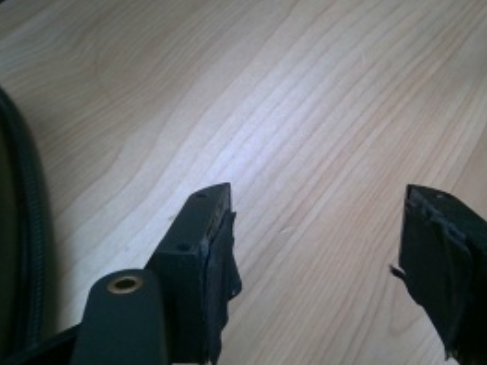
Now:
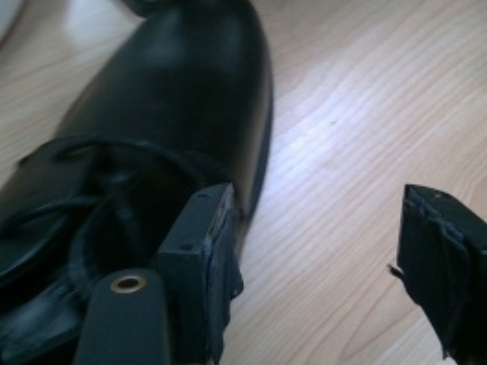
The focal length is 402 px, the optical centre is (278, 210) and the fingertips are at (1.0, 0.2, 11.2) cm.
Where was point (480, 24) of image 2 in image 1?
[379, 22]
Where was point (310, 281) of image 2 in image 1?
out of view
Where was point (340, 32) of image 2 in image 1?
[175, 66]
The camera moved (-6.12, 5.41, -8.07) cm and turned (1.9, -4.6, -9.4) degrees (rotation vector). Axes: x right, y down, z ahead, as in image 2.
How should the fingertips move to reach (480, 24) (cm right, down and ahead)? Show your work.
Match in image 1: (379, 22)
Lens distortion: small
With the camera's turn undone = (379, 22) rotated by (-1.9, 4.6, 9.4) degrees = (441, 55)
Disparity in x = 441 − 480 = -39 px
Pixels from centre = 441 − 278 = 163 px
Depth = (focal length × move right − pixels from centre × move ahead) / disparity = (402 × (-6.12) − 163 × (-8.07)) / (-39) = (-2460.24 − (-1315.41)) / (-39) = -1144.83 / (-39) = 29.4 cm
Right of the camera ≈ 14.9 cm
Down from the camera ≈ -13.7 cm
From the fingertips = (right, down, depth) − fingertips = (14.9, -13.7, 29.4) − (1.0, 0.2, 11.2) = (13.9, -13.9, 18.2) cm
Between the fingers? no
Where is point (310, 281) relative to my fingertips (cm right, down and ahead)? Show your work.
Match in image 1: out of view, so can't triangulate
Depth by eye ≈ 20.3 cm
Right of the camera = (x − centre x) × depth / focal length = (310 − 278) × 20.3 / 402 = 1.6 cm
Down from the camera = (y − centre y) × depth / focal length = (281 − 210) × 20.3 / 402 = 3.6 cm
From the fingertips = (right, down, depth) − fingertips = (1.6, 3.6, 20.3) − (1.0, 0.2, 11.2) = (0.6, 3.4, 9.1) cm
Between the fingers? no
